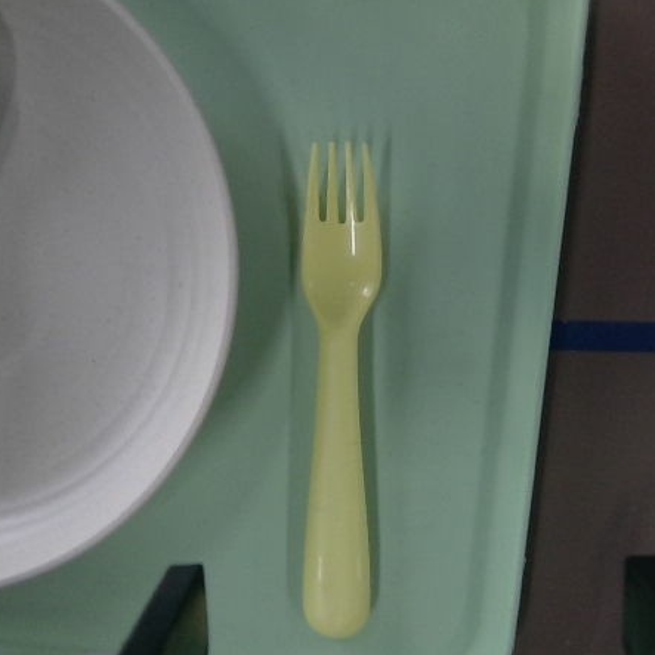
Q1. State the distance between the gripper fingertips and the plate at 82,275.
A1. 138 mm.

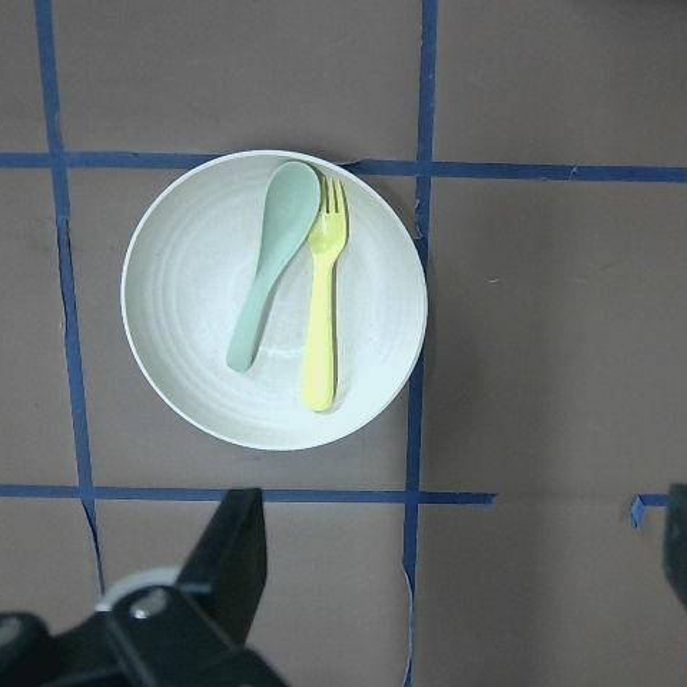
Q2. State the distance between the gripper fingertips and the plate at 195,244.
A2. 346 mm.

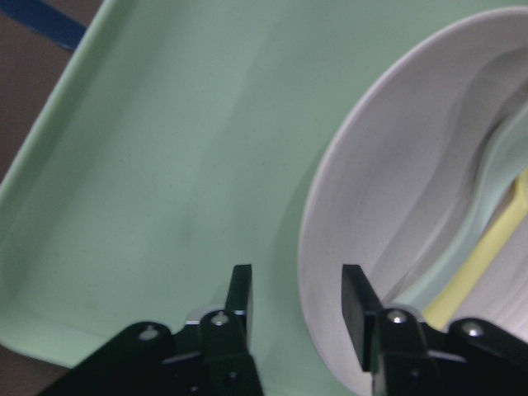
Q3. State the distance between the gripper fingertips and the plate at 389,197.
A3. 64 mm.

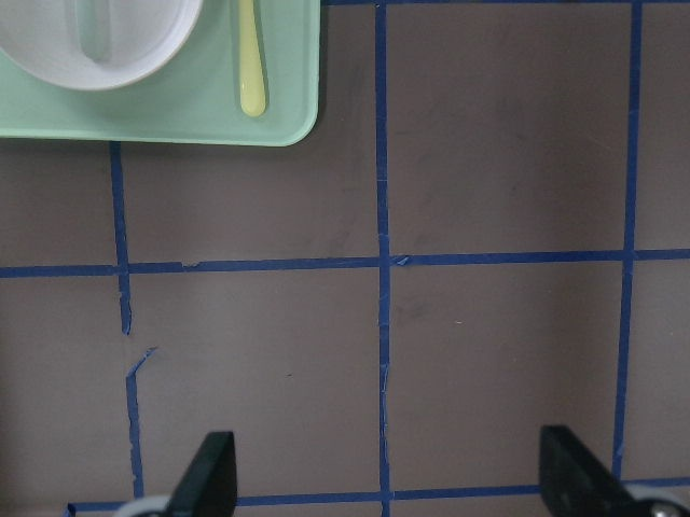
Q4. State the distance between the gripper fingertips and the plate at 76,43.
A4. 447 mm.

